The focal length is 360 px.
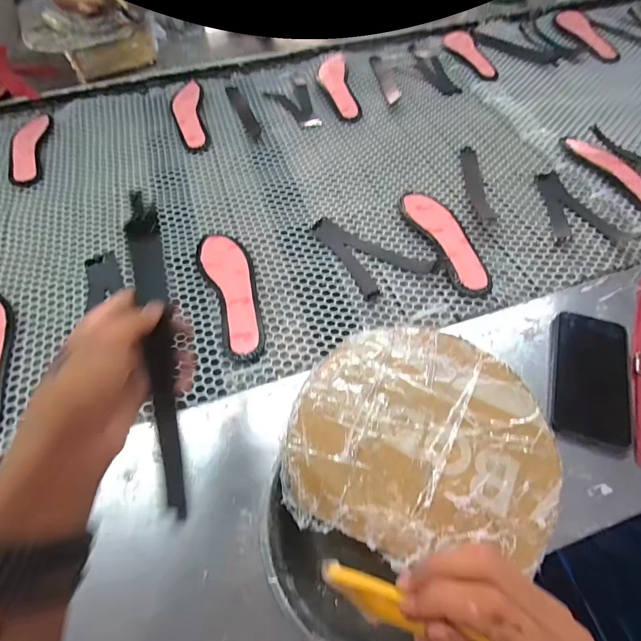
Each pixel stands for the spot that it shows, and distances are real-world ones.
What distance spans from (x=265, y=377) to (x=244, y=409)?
60 mm

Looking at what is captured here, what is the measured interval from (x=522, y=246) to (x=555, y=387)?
0.26 m

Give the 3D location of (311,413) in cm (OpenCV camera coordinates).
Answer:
(-0.8, 8.6, 33.4)

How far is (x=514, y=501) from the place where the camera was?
0.950 feet

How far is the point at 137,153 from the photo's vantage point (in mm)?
733

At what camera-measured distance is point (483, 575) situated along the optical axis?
0.18 meters

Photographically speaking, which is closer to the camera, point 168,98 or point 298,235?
point 298,235

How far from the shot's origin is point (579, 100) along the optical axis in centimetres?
76.1

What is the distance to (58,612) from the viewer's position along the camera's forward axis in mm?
214

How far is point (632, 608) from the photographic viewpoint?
637mm

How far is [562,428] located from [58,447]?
44.4 cm

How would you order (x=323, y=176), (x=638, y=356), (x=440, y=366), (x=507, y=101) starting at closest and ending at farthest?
(x=440, y=366) < (x=638, y=356) < (x=323, y=176) < (x=507, y=101)

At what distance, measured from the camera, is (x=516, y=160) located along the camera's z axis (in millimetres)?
681

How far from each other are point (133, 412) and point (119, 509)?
16.2cm

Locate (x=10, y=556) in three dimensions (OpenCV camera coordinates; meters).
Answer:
(-0.163, 0.124, 0.189)

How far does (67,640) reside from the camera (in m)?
0.30

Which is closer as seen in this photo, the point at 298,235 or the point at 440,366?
the point at 440,366

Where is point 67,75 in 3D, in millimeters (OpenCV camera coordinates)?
(-606, -588, 868)

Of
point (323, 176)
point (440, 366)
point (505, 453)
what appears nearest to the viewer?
point (505, 453)

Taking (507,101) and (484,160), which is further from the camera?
(507,101)

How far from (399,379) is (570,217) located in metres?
0.47

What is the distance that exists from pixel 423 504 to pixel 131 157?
79.6cm

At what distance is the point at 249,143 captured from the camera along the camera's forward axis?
0.74 m
